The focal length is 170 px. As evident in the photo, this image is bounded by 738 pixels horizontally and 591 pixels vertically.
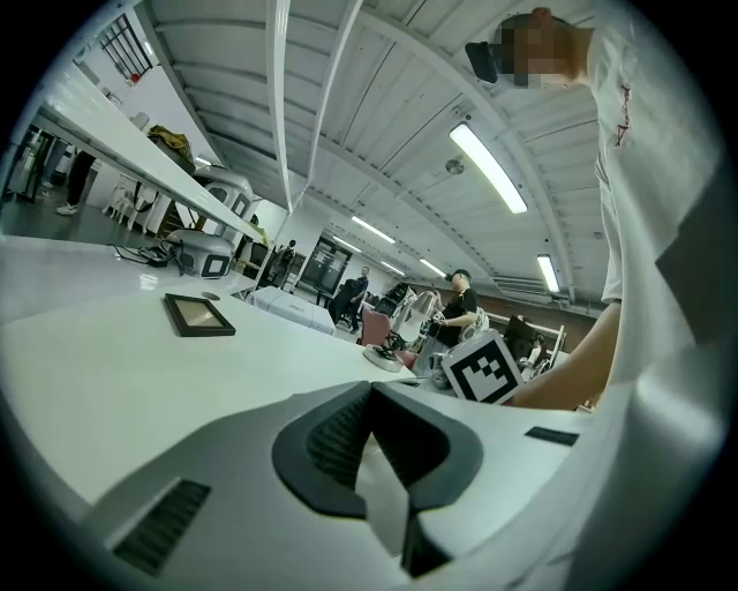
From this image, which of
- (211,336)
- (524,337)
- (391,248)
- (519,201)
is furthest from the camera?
(391,248)

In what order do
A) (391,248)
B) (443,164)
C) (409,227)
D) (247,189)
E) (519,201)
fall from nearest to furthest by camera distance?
(247,189)
(519,201)
(443,164)
(409,227)
(391,248)

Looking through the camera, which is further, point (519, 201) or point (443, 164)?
point (443, 164)

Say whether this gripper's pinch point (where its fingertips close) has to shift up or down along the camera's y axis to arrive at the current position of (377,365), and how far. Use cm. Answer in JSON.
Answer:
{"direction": "down", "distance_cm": 18.5}

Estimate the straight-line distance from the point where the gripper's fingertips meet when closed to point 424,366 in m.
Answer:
1.887

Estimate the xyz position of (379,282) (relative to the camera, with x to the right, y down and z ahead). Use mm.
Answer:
(345, -292, 4591)

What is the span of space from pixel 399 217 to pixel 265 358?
395.0 cm

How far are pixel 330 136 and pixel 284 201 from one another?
172.5 centimetres

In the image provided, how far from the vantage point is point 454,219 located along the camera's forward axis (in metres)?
2.869

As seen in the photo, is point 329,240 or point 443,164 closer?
point 443,164

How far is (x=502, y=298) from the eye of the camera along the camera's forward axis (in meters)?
4.034

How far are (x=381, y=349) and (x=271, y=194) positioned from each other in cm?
157.1

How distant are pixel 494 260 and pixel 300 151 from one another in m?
4.123

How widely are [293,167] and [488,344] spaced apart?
211.2cm

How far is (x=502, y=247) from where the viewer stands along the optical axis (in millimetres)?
2829

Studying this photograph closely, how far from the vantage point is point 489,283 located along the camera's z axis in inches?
160.41

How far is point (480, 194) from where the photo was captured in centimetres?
200.1

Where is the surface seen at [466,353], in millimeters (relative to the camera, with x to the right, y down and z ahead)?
(91, 55, 141)

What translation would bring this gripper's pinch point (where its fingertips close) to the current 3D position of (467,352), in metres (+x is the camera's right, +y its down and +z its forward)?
(0.084, 0.001, 0.031)

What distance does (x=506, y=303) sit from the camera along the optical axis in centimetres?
389.5

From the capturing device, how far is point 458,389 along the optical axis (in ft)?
0.436

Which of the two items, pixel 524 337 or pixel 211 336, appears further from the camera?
pixel 524 337

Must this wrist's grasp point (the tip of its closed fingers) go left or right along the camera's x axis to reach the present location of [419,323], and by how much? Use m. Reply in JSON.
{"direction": "right", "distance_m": 0.117}

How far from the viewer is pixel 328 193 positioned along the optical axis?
12.874ft

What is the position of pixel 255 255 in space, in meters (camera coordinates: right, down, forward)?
(-2.007, -0.676, 2.782)

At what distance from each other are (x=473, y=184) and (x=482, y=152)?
920 mm

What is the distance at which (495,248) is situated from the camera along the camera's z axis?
299.1cm
